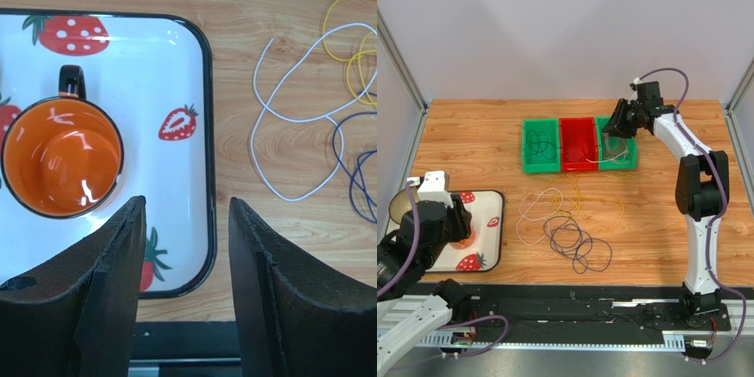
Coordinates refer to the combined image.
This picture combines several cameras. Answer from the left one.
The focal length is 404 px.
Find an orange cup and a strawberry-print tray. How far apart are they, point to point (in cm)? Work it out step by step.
Orange cup: pixel (62, 157), depth ≈ 36.8 cm
Strawberry-print tray: pixel (188, 71), depth ≈ 39.8 cm
Gap across the image ≈ 14.3 cm
Depth gap = 39.8 − 36.8 = 3.0 cm
Total distance = √(gap across the image² + depth gap²) = √(14.3² + 3.0²) = 14.6 cm
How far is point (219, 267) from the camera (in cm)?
37.8
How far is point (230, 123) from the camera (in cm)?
40.2
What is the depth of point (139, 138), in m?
0.385
